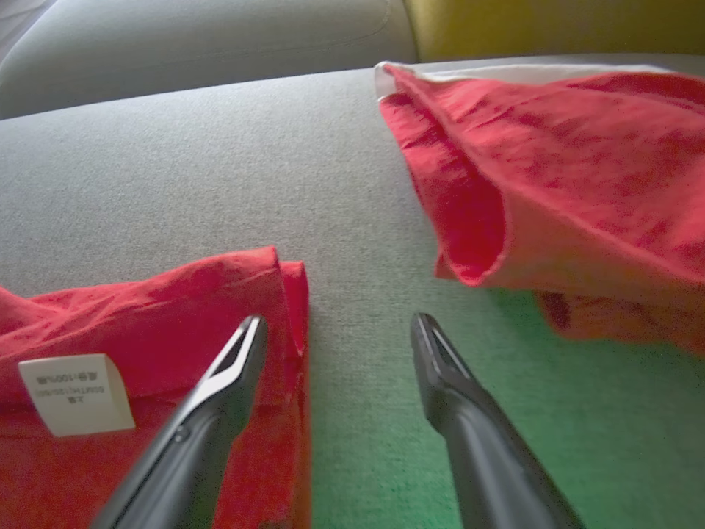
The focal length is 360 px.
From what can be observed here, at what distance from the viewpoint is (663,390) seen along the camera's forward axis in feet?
0.408

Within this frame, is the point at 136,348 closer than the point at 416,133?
Yes

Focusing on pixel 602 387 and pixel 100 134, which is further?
pixel 100 134

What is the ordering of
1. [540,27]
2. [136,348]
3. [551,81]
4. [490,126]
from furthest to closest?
[540,27] > [551,81] > [490,126] > [136,348]

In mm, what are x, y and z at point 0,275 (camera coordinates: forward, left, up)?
(170, 180, -5)

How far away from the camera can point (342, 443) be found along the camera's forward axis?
0.119m

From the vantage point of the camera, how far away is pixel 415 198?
182 millimetres

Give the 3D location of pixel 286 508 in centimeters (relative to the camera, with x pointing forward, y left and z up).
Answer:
(10.2, 2.0, -7.3)

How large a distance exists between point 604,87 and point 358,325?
14.8 cm

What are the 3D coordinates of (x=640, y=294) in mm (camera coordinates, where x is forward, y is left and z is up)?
(97, -76, -8)

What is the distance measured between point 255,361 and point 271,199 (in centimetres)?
11.6

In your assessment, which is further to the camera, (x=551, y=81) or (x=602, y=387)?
(x=551, y=81)

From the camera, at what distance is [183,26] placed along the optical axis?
0.429 metres

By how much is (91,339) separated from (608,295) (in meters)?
0.150

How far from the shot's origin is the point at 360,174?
0.642ft

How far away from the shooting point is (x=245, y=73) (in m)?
0.429

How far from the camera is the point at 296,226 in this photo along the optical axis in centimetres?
17.5

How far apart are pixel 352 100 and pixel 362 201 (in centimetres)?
10.0

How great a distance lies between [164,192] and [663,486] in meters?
0.247

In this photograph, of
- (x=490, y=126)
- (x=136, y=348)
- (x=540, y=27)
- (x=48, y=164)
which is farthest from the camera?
(x=540, y=27)

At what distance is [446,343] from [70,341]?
10.9cm

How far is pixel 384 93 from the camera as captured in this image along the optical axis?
0.629ft

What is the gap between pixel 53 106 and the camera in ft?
1.434
